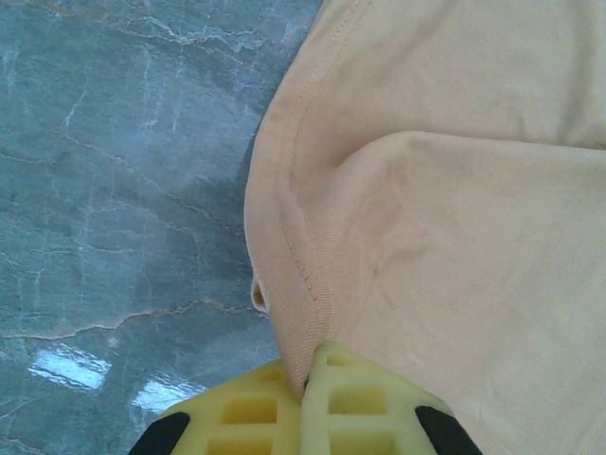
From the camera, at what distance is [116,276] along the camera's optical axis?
0.150 metres

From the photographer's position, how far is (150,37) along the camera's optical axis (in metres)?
0.149

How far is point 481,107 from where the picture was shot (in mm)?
190

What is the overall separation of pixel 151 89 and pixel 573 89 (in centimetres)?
21.9

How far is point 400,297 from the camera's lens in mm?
182

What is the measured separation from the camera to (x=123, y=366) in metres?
0.153

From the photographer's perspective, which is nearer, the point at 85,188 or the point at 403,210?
the point at 85,188

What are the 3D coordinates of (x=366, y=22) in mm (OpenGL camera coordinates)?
(32, 96, -172)

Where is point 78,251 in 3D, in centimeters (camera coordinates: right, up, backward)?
(-8.7, -0.9, -14.6)

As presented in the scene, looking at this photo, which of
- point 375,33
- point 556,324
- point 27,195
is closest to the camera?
point 27,195

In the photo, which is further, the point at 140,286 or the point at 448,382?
the point at 448,382

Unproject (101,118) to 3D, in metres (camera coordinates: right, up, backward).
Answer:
(-0.078, 0.044, -0.146)

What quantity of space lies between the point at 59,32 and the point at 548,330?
0.901 feet

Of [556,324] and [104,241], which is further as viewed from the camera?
[556,324]

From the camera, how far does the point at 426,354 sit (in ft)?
0.617

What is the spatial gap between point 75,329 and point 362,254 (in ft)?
0.405

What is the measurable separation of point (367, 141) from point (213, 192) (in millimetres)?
75

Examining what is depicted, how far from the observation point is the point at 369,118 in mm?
174

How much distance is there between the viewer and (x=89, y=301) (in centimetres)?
14.8

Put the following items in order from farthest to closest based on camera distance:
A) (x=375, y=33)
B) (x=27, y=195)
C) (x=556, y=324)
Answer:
(x=556, y=324) > (x=375, y=33) > (x=27, y=195)

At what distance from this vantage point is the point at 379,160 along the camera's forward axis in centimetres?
16.6

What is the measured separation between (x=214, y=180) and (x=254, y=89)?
4.3cm

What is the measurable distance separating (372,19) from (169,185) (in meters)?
0.120
